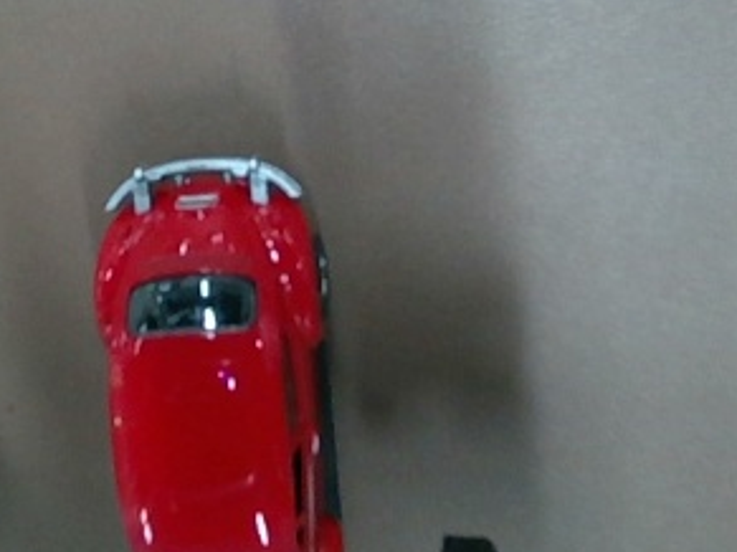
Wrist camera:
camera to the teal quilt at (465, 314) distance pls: I can't tell, because I don't see any teal quilt.
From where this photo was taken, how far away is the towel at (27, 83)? I'd need a view that shows the towel, and this one doesn't.
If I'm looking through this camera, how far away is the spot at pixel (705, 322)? The spot at pixel (705, 322) lies at roughly 21.7 centimetres from the camera.
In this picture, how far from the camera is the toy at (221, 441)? The image puts the toy at (221, 441) at a depth of 18.4 centimetres.
